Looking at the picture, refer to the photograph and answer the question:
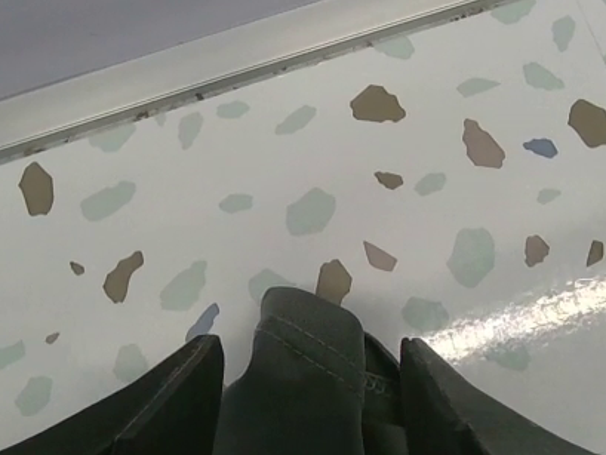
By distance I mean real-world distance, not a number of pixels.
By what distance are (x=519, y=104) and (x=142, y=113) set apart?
140mm

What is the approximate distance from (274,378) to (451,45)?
0.137m

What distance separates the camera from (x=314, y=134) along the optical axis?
0.695ft

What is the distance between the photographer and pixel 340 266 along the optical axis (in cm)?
20.0

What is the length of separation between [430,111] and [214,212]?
0.282 ft

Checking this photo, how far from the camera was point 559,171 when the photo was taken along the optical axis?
20.0 cm

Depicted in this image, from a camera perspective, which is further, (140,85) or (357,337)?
(140,85)

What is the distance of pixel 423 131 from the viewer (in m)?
0.208

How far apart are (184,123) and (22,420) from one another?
0.117m

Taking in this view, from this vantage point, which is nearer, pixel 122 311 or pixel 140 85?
pixel 122 311

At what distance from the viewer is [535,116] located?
0.674 feet

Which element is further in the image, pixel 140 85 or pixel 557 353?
pixel 140 85

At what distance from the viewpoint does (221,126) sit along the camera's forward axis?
216 millimetres

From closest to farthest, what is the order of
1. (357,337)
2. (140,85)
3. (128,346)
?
(357,337), (128,346), (140,85)

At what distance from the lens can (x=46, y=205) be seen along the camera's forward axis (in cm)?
21.6

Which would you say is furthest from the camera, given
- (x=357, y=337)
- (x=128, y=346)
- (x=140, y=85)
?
(x=140, y=85)

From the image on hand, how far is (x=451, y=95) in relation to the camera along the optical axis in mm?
210

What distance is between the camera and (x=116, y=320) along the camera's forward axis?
0.666 feet

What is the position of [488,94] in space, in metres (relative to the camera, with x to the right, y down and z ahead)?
(0.068, -0.049, 0.209)

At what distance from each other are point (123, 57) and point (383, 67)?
98 millimetres

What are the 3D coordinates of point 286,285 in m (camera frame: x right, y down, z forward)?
(-0.005, 0.020, 0.200)

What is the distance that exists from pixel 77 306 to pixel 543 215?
0.166 m

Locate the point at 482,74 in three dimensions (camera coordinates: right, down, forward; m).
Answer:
(0.066, -0.056, 0.211)
